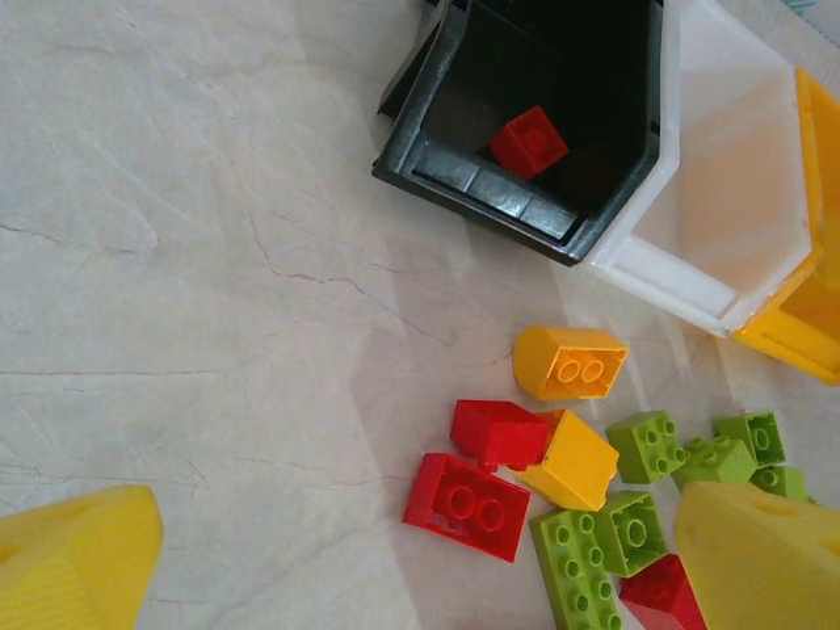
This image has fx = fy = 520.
the red lego estimated length (centimeters): 5.2
width (the red lego) (centimeters): 3.1
distance from camera to the red lego (centimeters): 21.9
